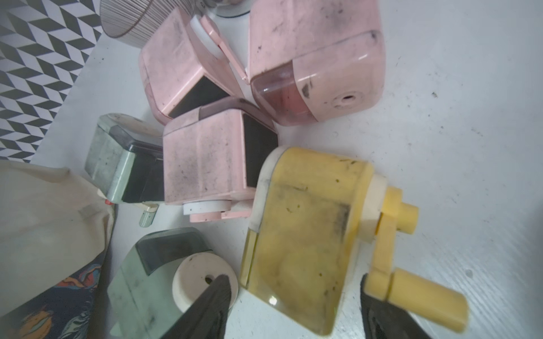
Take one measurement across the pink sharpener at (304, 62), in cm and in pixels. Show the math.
Actual size ≈ 7.3 cm
Edge pixels: (249, 62), (384, 62)
Size in the image = 384 - 249 = 135 px
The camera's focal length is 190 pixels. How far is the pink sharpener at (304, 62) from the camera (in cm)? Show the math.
Distance from the camera = focal length * actual size / size in the image = 190 * 7.3 / 135 = 10.3 cm
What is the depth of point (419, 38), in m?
0.131
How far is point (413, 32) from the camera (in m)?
0.133
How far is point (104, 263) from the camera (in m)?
0.244
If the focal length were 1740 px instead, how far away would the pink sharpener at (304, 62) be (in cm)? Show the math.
Distance from the camera = focal length * actual size / size in the image = 1740 * 7.3 / 135 = 94.1 cm
